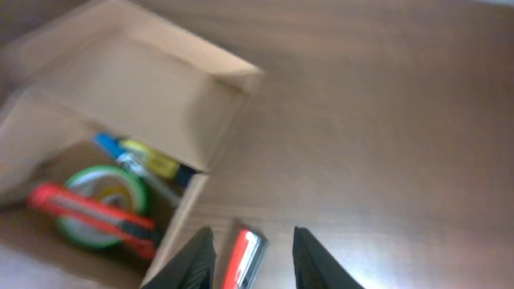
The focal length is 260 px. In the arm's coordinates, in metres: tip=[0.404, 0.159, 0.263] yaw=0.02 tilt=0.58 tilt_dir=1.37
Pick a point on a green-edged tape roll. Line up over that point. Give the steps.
Green-edged tape roll: pixel (104, 183)
Where the gripper would land: (227, 195)
Gap right in the picture: about -0.157 m
Gap up in the picture: about 0.017 m
Picture right, in the arm's axes = (cos(yaw), sin(yaw)) = (cos(0.02), sin(0.02)) = (1.000, 0.020)
Picture up, in the arm's axes = (-sin(yaw), cos(yaw)) = (-0.020, 1.000)
Move = gap right * picture right + gap up * picture up = -0.157 * (1.000, 0.020) + 0.017 * (-0.020, 1.000) = (-0.157, 0.014) m
New position = tip + move = (0.404, 0.159) + (-0.157, 0.014) = (0.247, 0.173) m
Distance to move = sqrt((-0.157)^2 + 0.014^2) = 0.158 m
Already lined up (within 0.02 m)? 0.158 >= 0.02, so no
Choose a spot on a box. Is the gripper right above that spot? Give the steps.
Box: pixel (116, 73)
Where the gripper would land: (227, 195)
Gap right in the picture: about -0.127 m
Gap up in the picture: about 0.138 m
Picture right, in the arm's axes = (cos(yaw), sin(yaw)) = (cos(0.02), sin(0.02)) = (1.000, 0.020)
Picture up, in the arm's axes = (-sin(yaw), cos(yaw)) = (-0.020, 1.000)
Move = gap right * picture right + gap up * picture up = -0.127 * (1.000, 0.020) + 0.138 * (-0.020, 1.000) = (-0.130, 0.135) m
New position = tip + move = (0.404, 0.159) + (-0.130, 0.135) = (0.274, 0.294) m
Distance to move = sqrt((-0.130)^2 + 0.135^2) = 0.187 m
Lined up (within 0.02 m)? 0.187 >= 0.02, so no
